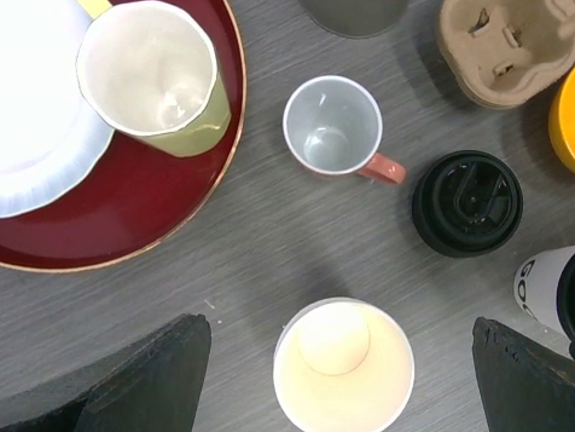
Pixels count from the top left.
- Pushing the pink handle leftward: does that bring it nearer the image centre?
= yes
- Of two statements, 'the pink handle is left of the centre' and 'the pink handle is right of the centre', which is true, the second or the first?
= the second
